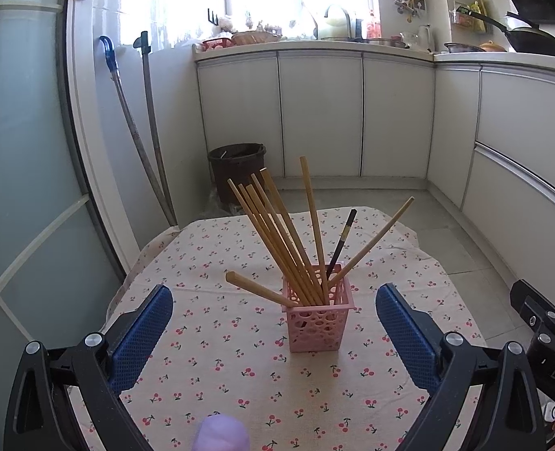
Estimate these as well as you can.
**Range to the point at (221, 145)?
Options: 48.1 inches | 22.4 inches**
48.1 inches

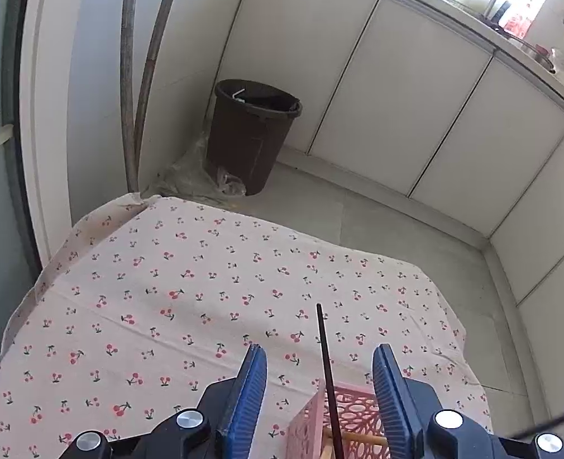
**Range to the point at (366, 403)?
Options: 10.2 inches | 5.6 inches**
10.2 inches

